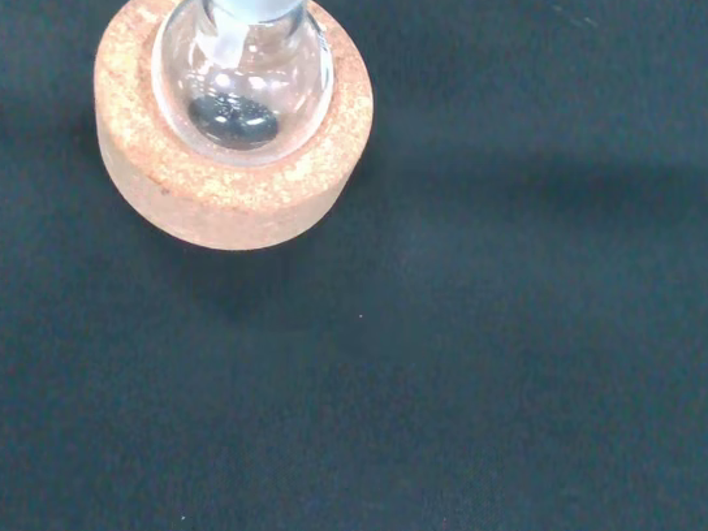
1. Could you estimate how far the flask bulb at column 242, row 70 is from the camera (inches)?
8
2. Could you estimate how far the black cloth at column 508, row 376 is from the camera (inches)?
10
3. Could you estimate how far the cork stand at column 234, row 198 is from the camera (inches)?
8
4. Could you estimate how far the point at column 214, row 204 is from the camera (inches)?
8
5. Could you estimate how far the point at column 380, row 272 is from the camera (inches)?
10
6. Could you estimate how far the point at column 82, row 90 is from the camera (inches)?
9
